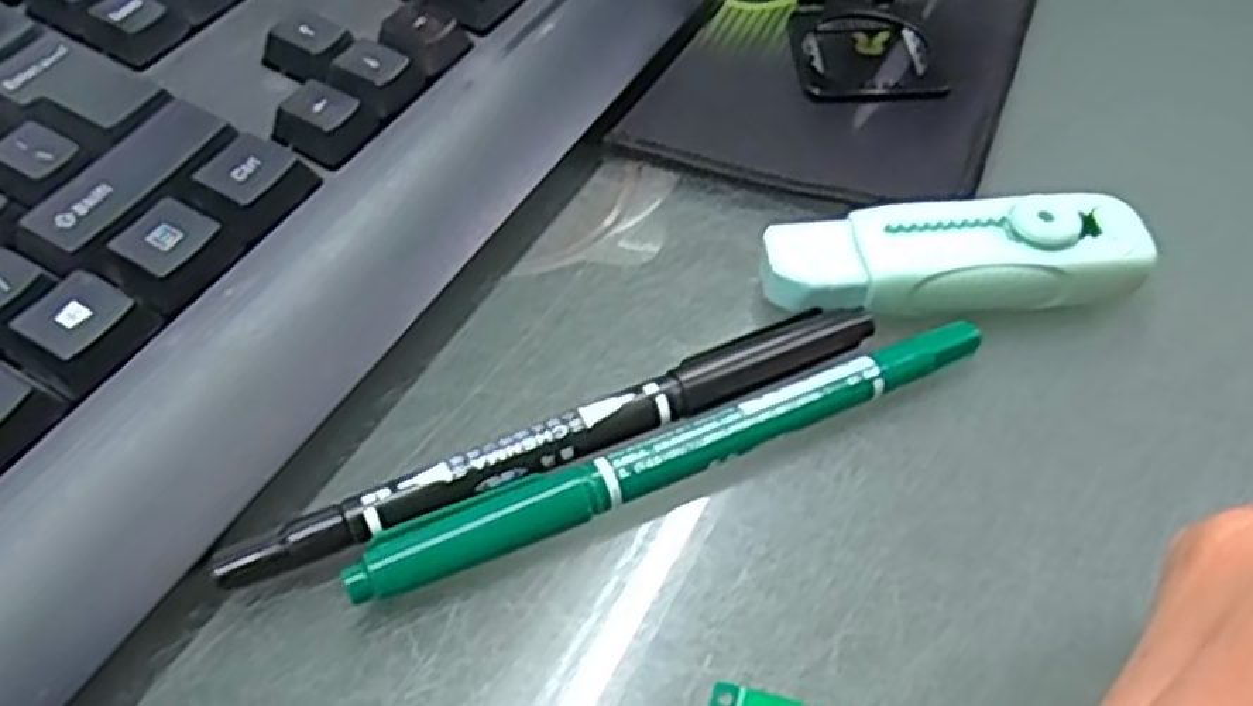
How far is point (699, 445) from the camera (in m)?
0.203
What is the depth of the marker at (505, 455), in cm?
21.2
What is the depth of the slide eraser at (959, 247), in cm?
23.9
